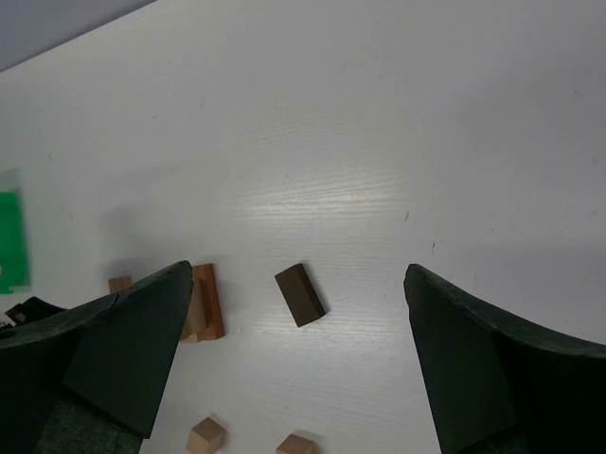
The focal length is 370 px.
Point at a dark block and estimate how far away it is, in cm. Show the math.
Position in the image: (294, 281)
Edges: (287, 268), (312, 320)
Span in pixels = sqrt((312 - 287)^2 + (320 - 268)^2) = 58 px
Actual span ≈ 5.9 cm
Depth = focal length * actual span / span in pixels = 370 * 5.9 / 58 = 37.6 cm
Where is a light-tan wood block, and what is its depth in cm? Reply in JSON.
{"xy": [206, 437], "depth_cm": 43.5}
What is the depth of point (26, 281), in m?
0.638
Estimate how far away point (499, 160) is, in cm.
30.8
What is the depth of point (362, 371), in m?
0.371
